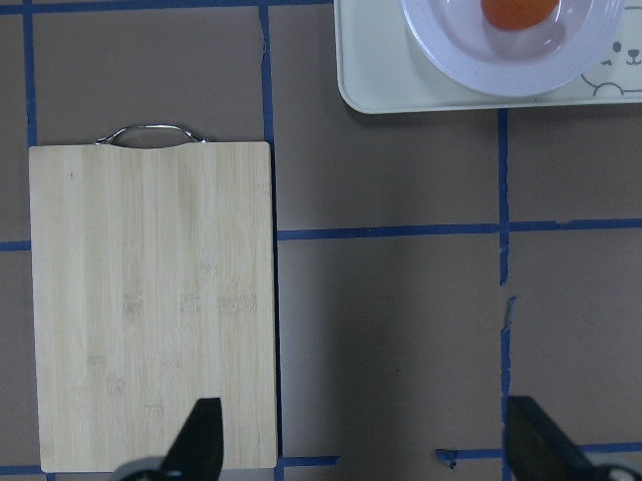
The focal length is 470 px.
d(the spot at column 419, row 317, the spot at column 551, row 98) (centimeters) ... 26.3
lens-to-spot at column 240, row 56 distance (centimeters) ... 47.6
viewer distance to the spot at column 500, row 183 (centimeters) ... 48.0
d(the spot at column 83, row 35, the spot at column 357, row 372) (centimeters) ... 44.7
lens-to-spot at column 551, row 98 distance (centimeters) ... 47.8
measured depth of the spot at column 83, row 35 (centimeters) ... 47.4
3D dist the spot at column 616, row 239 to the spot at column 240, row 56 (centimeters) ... 43.3
